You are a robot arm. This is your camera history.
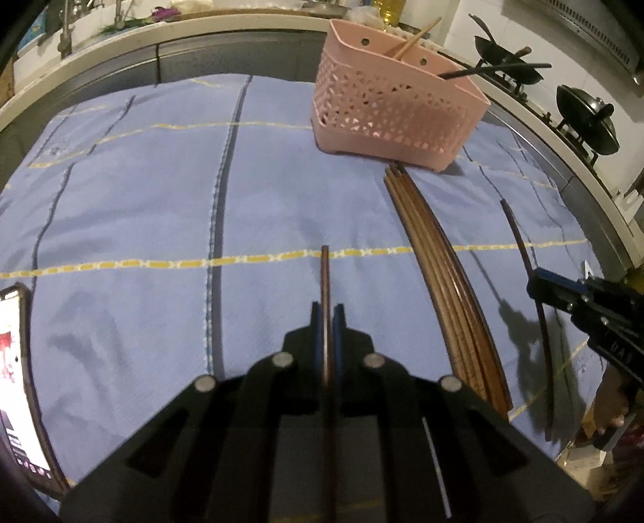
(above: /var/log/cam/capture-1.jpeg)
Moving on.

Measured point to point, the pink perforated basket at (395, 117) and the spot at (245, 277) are 17.7 centimetres apart.
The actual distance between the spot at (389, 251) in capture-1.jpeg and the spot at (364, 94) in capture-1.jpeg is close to 12.7 centimetres.
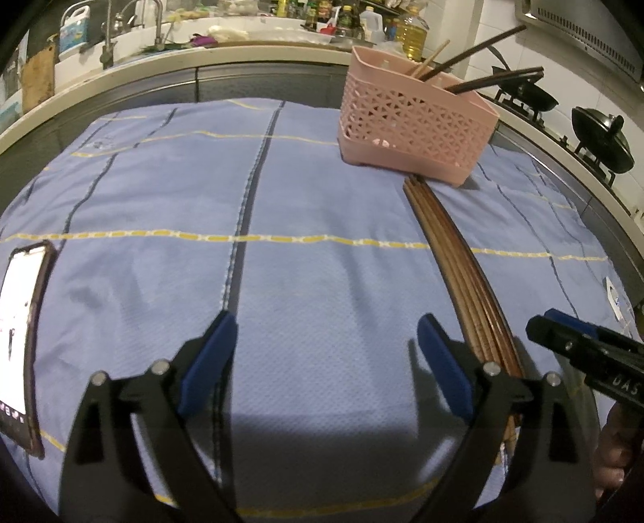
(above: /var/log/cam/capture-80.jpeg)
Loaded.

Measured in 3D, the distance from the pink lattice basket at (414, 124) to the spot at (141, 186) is 25.4 centimetres.
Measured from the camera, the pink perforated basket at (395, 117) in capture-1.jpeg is 18.7 centimetres away.
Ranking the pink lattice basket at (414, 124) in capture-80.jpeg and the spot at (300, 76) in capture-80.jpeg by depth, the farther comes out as the spot at (300, 76) in capture-80.jpeg.
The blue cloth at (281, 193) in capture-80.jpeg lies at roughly 18.4 centimetres from the camera.
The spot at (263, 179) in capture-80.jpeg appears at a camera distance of 19.1 centimetres.
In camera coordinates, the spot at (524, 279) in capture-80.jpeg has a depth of 18.0 centimetres.
